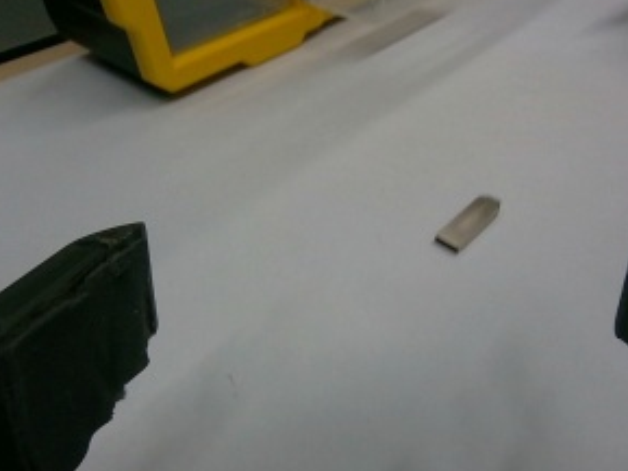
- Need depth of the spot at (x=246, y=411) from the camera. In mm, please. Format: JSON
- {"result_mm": 157}
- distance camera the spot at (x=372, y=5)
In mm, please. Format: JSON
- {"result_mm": 319}
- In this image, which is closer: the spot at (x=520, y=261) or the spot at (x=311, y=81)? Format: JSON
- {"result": "spot at (x=520, y=261)"}
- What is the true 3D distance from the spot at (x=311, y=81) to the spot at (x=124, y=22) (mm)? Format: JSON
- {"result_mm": 120}
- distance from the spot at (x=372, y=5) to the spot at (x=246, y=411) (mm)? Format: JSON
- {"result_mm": 278}
